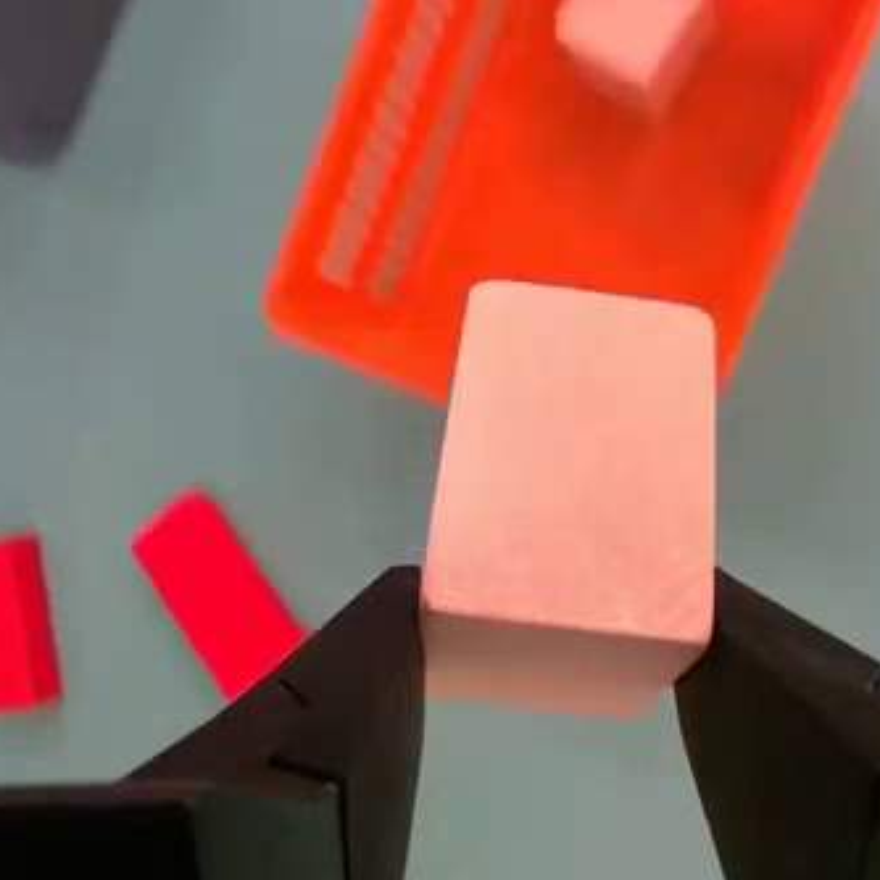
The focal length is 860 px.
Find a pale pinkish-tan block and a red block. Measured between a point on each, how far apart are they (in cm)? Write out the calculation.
Pale pinkish-tan block: at (570, 549), depth ≈ 9.0 cm
Red block: at (217, 594), depth ≈ 27.6 cm
Offset in the image plane ≈ 10.0 cm
Depth offset = 27.6 - 9.0 = 18.6 cm
Straight-line distance = sqrt(offset in the image plane^2 + depth offset^2) = sqrt(10.0^2 + 18.6^2) = 21.1 cm
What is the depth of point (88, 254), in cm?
30.4
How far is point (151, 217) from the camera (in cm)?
29.6
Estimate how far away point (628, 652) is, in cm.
9.0
